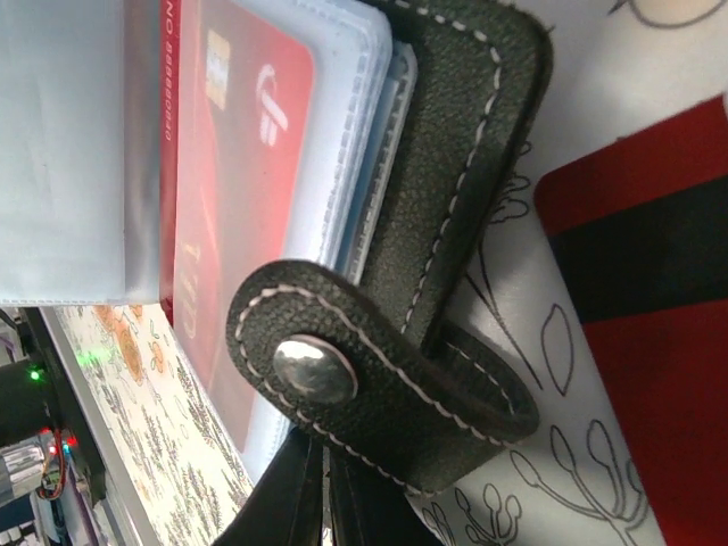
In three-dimensional space, how far apart are the black-striped card at pixel x=683, y=341 and pixel x=107, y=452? Measure in centimeters. Roughly is fine. Write numbers in words.
=> Thirty-six centimetres.
In this image, is the black-striped card at pixel x=683, y=341 over 10 centimetres away from the camera?
=> No.
Which sits closer to the camera, pixel x=288, y=448 or pixel x=220, y=370, in this frame?
=> Pixel x=288, y=448.
